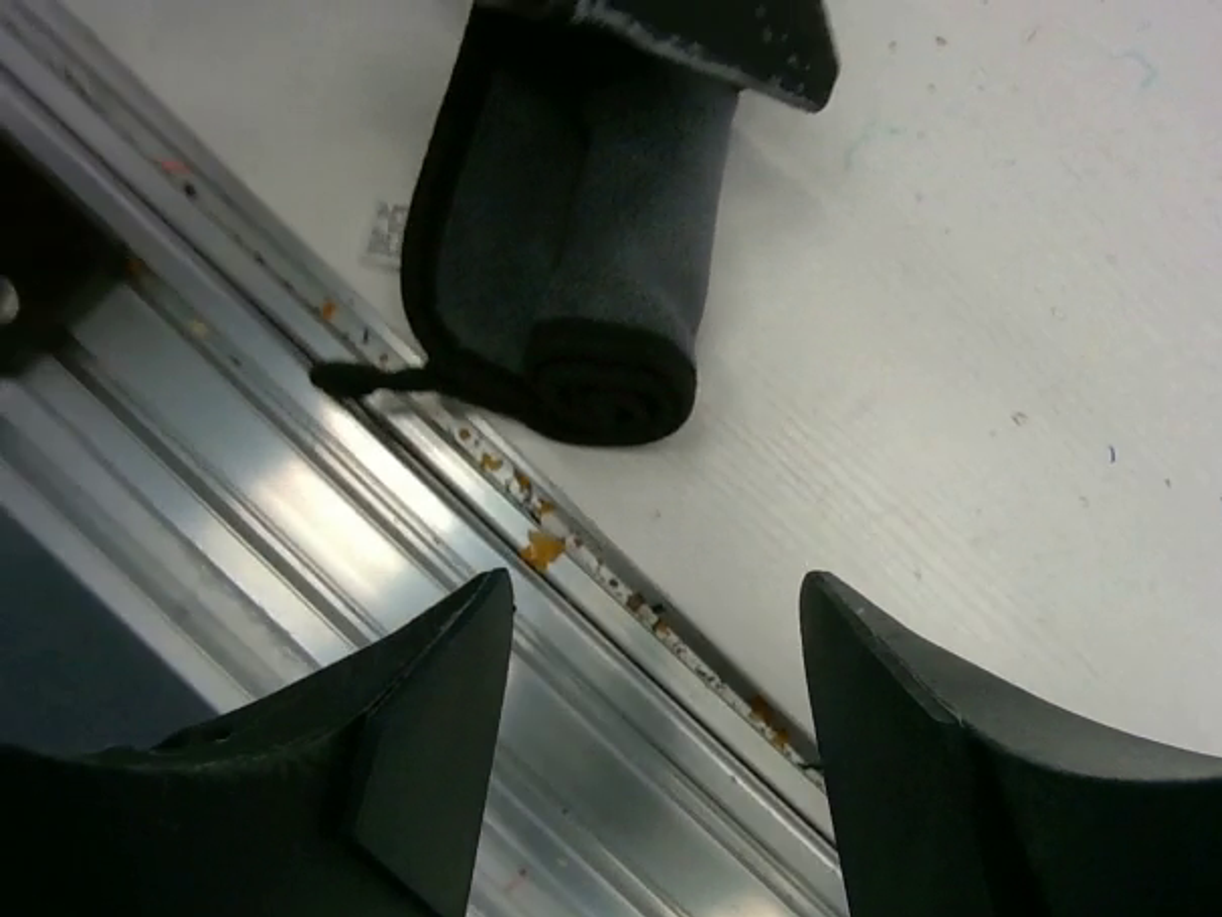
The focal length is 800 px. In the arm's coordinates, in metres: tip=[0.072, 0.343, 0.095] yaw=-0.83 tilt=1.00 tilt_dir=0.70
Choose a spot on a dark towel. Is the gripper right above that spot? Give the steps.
Dark towel: at (554, 271)
Going straight down, the gripper lands at: (641, 592)
Offset right in the picture ≈ -0.025 m
Offset up in the picture ≈ 0.087 m
Picture right, in the arm's axes = (cos(yaw), sin(yaw)) = (cos(-0.83), sin(-0.83)) = (0.675, -0.738)
Picture up, in the arm's axes = (-sin(yaw), cos(yaw)) = (0.738, 0.675)
Move = offset right × picture right + offset up × picture up = -0.025 × (0.675, -0.738) + 0.087 × (0.738, 0.675) = (0.047, 0.077) m
Goal = tip + move = (0.072, 0.343) + (0.047, 0.077) = (0.119, 0.420) m
Distance to move = √(0.047² + 0.077²) = 0.090 m
Lined up (within 0.02 m)? 0.090 ≥ 0.02, so no
